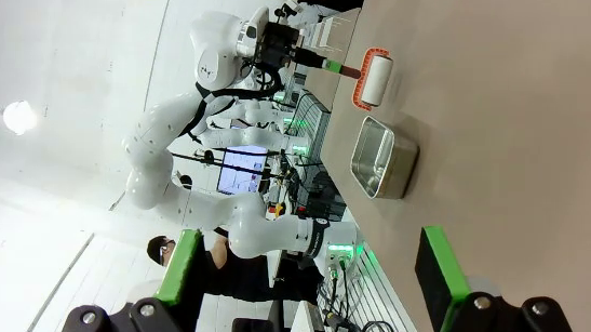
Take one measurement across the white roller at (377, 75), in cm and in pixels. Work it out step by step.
Real size ≈ 10.6 cm
Edges: (369, 104), (384, 56)
Size in the image = √((384 − 369)² + (104 − 56)²) = 50 px
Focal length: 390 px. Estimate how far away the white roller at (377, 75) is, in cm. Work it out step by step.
Depth = focal length × real size / size in the image = 390 × 10.6 / 50 = 82.7 cm
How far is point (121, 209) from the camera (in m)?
4.054
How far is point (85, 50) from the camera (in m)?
3.951
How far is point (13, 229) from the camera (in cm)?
298.2
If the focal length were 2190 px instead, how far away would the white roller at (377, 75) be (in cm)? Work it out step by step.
Depth = focal length × real size / size in the image = 2190 × 10.6 / 50 = 464.3 cm
